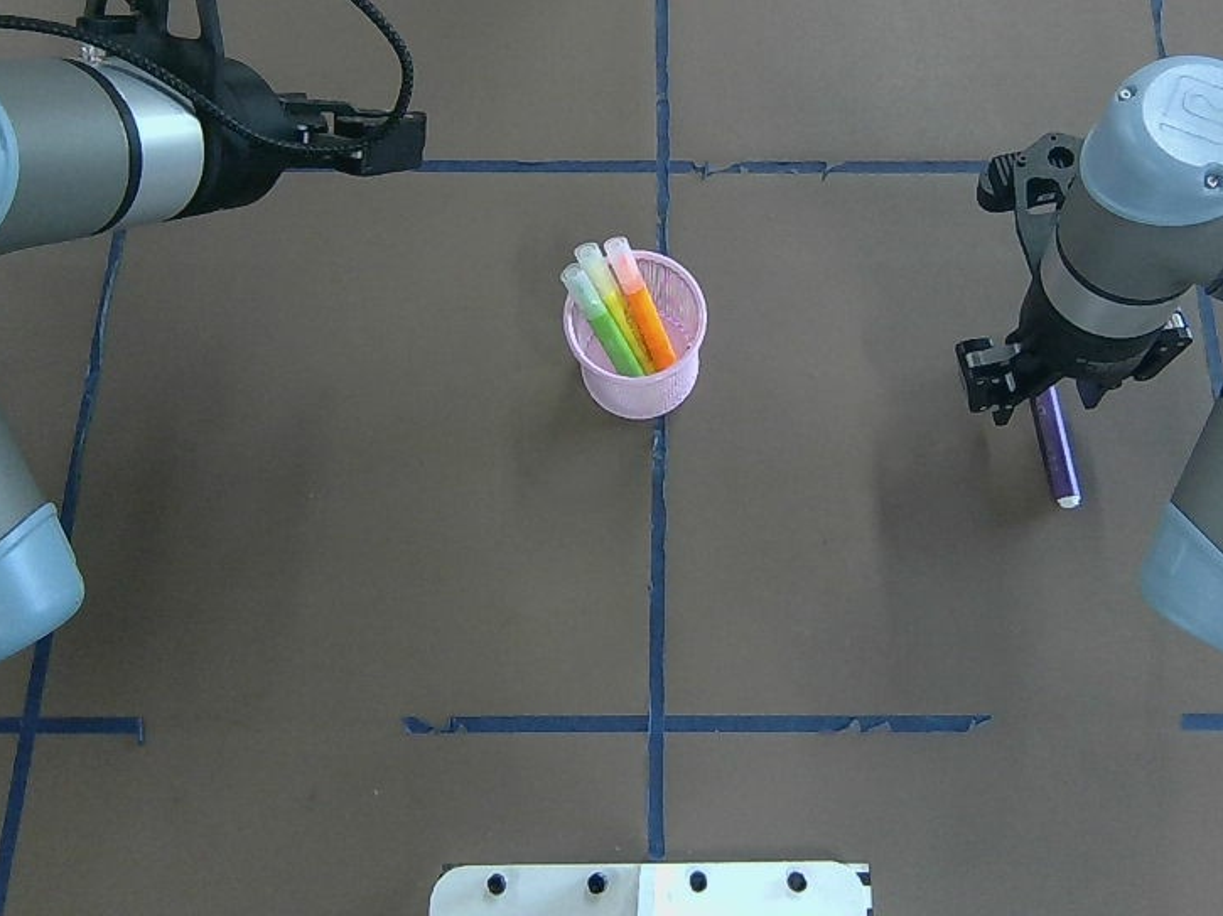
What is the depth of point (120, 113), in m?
0.477
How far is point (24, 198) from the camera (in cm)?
43.5
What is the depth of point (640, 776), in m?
0.743
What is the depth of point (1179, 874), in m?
0.729
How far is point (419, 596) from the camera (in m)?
0.784
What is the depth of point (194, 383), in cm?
83.2
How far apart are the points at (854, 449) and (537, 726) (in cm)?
28.0
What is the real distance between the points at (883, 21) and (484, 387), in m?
0.428
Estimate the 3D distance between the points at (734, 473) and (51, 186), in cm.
48.9
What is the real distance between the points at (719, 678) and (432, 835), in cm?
20.2
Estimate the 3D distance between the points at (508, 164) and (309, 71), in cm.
18.1
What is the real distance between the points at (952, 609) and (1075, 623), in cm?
8.1
